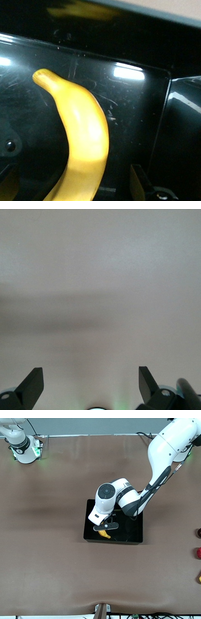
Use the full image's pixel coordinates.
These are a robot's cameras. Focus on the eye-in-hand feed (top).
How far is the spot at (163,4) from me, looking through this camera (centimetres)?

19.4 cm

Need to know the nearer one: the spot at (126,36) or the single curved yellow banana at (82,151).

the spot at (126,36)

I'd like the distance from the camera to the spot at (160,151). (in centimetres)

19.4 cm

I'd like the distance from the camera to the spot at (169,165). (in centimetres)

18.0 cm

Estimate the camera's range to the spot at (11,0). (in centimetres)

10.4 cm

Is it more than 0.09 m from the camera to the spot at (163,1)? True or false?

true

